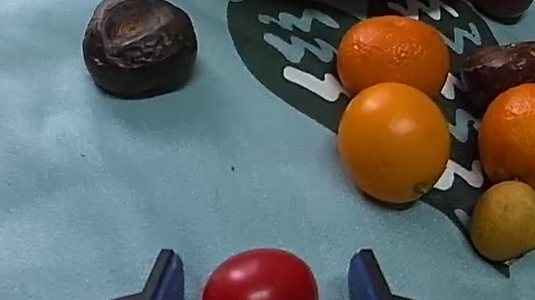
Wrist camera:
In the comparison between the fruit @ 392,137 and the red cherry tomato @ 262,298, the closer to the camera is the red cherry tomato.
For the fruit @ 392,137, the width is 0.037 metres.
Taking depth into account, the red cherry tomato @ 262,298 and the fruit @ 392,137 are 0.063 metres apart.
